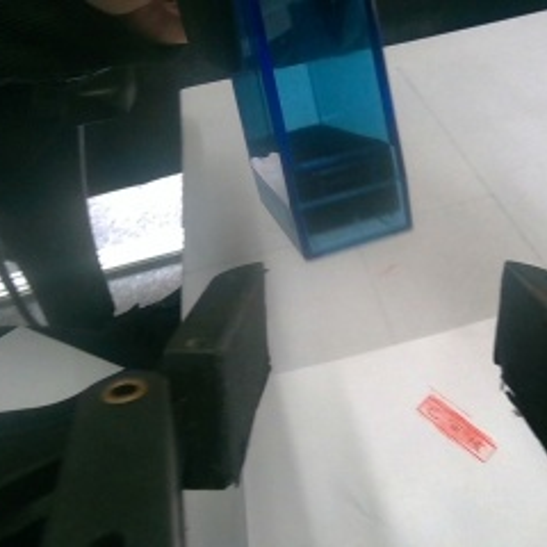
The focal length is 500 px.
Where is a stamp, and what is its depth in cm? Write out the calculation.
Position in the image: (454, 427)
Endpoints: (425, 402), (490, 454)
Span in the image = √((490 - 425)² + (454 - 402)²) = 83 px
Real span ≈ 3.4 cm
Depth = focal length · real span / span in the image = 500 · 3.4 / 83 = 20.5 cm
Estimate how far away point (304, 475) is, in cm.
20.4
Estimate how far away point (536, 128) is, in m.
0.35
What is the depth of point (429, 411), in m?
0.22
